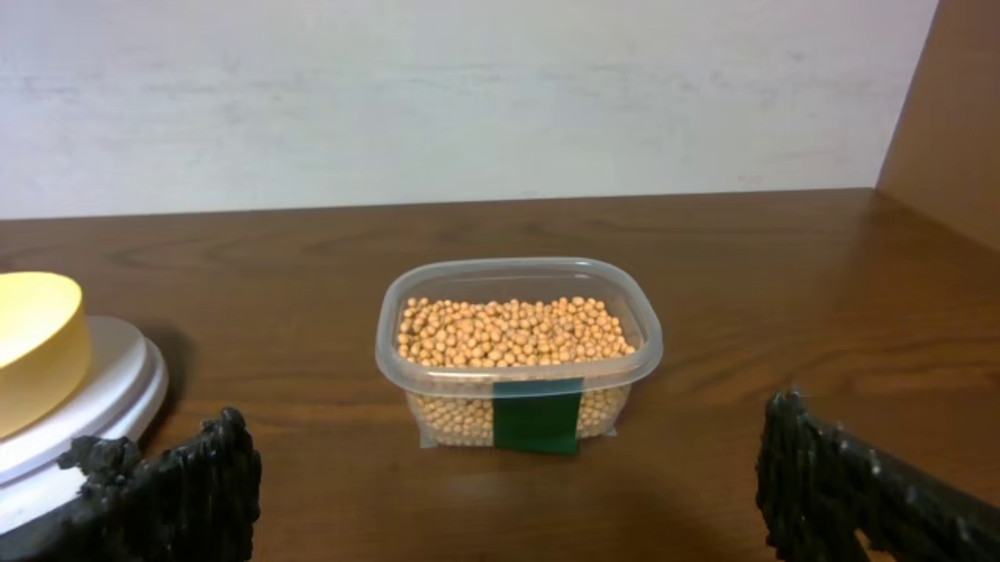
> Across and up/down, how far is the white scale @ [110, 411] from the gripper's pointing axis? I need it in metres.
left: 0.217, down: 0.114
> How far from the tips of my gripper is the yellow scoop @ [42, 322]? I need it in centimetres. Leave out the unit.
31.5
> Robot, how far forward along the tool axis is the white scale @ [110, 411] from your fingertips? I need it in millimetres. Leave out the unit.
152
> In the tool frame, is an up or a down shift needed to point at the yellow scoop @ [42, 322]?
down
